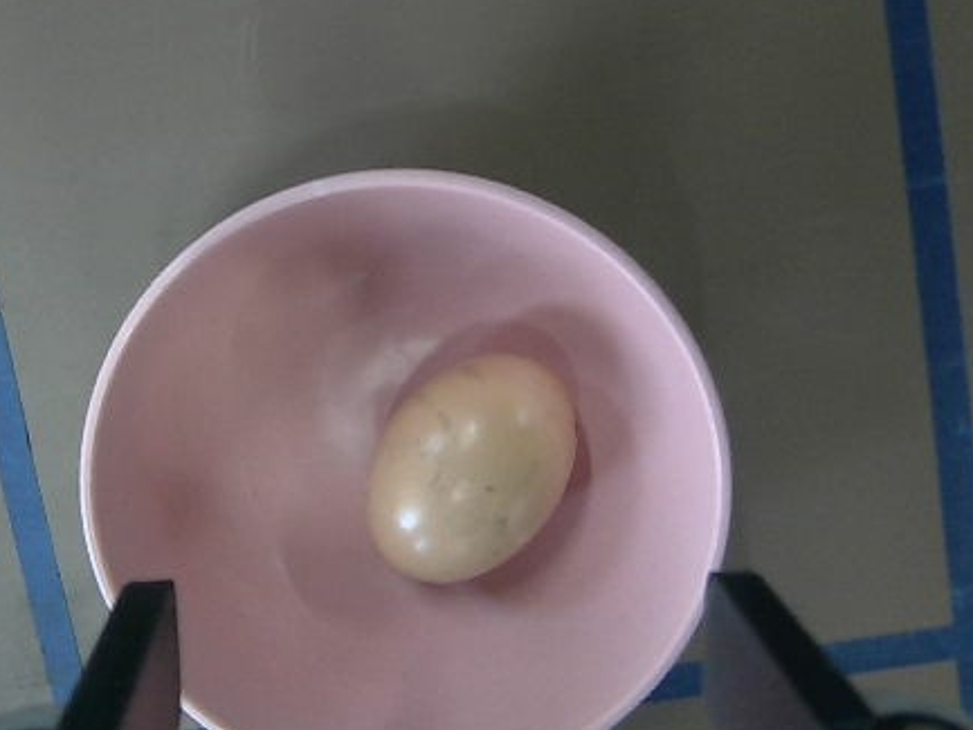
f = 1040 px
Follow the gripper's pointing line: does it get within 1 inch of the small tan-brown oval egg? yes
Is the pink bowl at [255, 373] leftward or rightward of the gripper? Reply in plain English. Easy: left.
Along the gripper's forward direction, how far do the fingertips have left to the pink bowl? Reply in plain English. It's 3.6 inches.
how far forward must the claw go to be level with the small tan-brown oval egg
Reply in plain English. The small tan-brown oval egg: 2.8 inches.
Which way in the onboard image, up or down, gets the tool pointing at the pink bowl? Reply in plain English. Up, in the camera frame.
